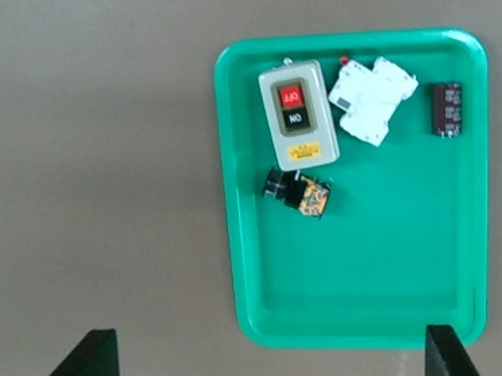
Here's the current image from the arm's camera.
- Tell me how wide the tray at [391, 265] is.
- 0.262m
